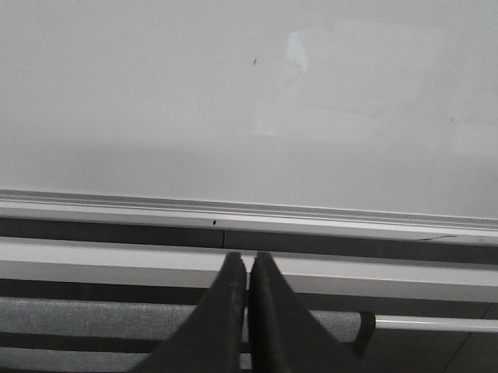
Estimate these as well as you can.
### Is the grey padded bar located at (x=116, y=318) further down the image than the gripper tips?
Yes.

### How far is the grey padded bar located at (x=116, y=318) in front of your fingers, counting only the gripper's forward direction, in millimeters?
120 mm or so.

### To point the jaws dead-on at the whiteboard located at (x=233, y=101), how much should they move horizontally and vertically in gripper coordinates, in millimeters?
The alignment correction needed for the whiteboard located at (x=233, y=101) in the tool frame is 7 mm to the left and 30 mm up.

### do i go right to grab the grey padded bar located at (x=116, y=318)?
no

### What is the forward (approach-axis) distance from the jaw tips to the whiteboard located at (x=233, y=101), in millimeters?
Approx. 134 mm.

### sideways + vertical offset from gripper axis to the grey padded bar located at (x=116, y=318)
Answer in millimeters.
Move the gripper 90 mm to the left and 118 mm down.

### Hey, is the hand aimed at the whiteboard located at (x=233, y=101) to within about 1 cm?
no

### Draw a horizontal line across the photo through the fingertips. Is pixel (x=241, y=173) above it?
Yes.

